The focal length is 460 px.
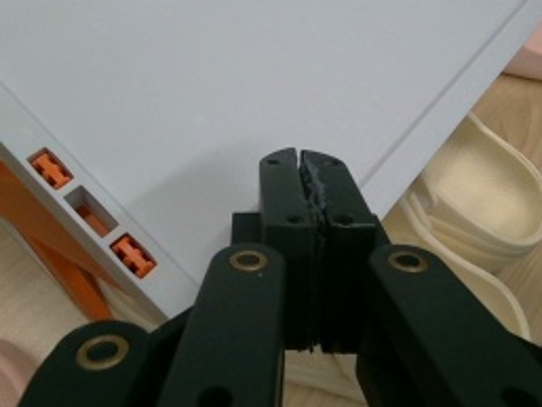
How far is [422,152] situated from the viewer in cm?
13.1

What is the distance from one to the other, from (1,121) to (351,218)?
78mm

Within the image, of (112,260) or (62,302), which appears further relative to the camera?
(62,302)

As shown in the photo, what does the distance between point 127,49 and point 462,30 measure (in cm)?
11.4

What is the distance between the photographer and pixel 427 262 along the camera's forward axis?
0.249 feet

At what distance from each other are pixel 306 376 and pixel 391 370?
0.672 feet

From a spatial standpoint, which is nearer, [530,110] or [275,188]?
[275,188]

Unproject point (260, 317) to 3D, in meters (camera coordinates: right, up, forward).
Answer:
(-0.001, -0.015, 0.061)

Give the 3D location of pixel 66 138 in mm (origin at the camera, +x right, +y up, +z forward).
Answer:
(-47, 15, 103)

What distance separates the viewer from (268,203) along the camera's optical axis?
0.277ft

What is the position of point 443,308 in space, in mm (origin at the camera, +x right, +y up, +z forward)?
(24, -14, 64)

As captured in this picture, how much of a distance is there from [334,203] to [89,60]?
0.239 feet

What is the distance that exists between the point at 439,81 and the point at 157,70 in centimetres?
8.8

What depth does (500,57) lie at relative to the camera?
15.7 centimetres

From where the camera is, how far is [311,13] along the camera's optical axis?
0.14m

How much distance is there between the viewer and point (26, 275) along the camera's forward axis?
24.5cm

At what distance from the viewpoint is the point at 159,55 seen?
4.67 inches

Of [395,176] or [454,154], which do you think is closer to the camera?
[395,176]

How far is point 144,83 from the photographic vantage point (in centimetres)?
11.5

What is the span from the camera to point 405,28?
151mm

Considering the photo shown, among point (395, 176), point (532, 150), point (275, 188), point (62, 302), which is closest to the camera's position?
point (275, 188)

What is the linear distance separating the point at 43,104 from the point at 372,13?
0.10m

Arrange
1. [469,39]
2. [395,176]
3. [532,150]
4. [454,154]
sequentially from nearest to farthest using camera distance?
[395,176] → [469,39] → [454,154] → [532,150]
